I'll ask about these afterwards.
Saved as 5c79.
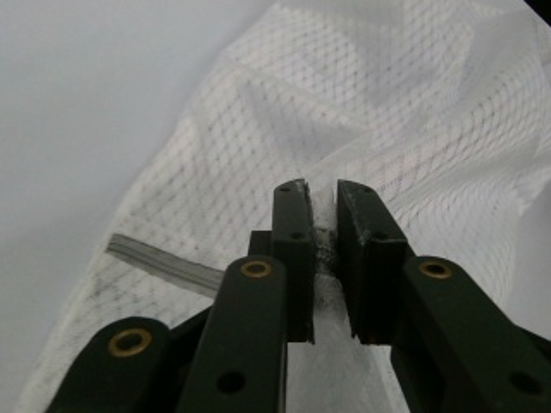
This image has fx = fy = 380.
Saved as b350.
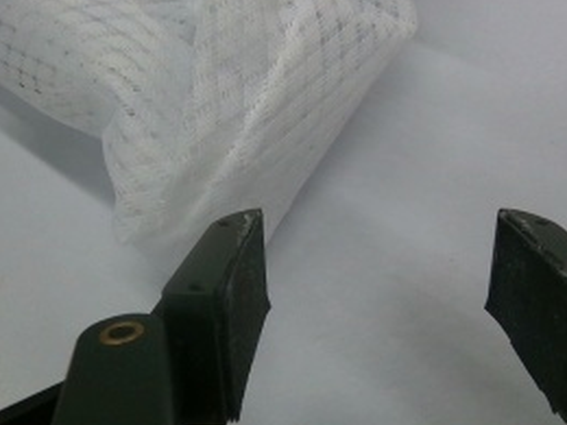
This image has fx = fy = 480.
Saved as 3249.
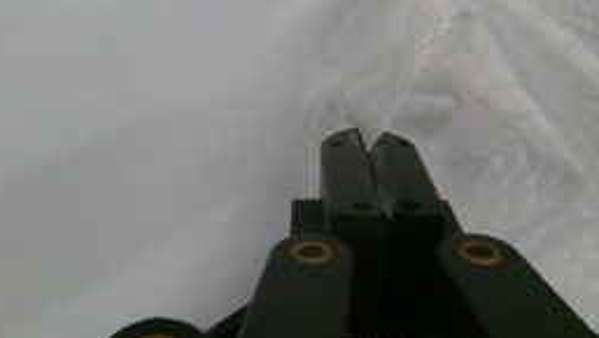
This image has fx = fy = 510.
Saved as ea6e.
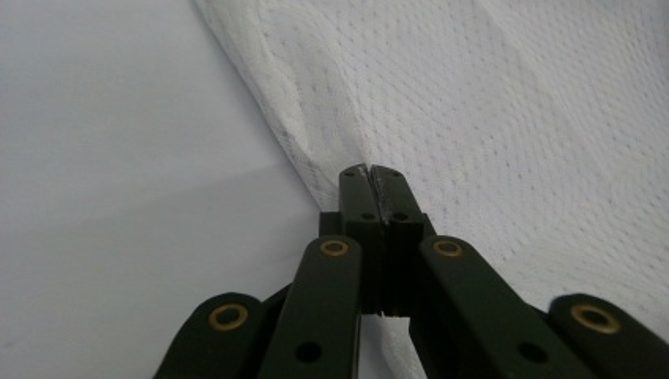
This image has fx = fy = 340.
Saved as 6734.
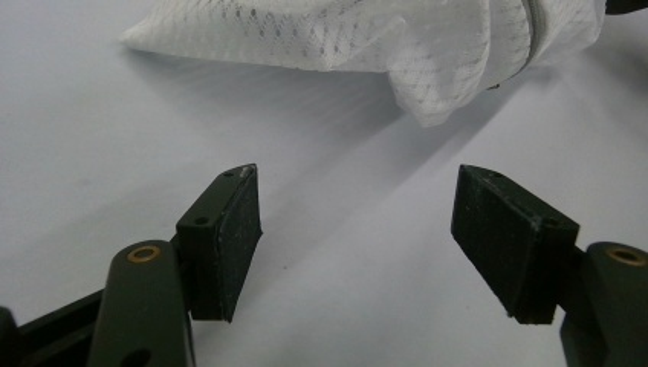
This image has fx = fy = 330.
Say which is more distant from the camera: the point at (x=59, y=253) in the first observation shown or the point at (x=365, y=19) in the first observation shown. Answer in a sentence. I'd go with the point at (x=365, y=19) in the first observation shown.
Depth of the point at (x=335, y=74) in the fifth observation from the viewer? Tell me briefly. 18.3 cm, roughly.
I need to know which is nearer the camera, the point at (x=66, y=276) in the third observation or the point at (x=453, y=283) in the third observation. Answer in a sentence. The point at (x=453, y=283) in the third observation is closer to the camera.
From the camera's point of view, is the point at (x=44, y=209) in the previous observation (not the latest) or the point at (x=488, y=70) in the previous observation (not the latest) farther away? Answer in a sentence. The more distant is the point at (x=488, y=70) in the previous observation (not the latest).
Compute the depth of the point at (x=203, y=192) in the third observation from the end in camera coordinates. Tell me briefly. 14.8 cm or so.
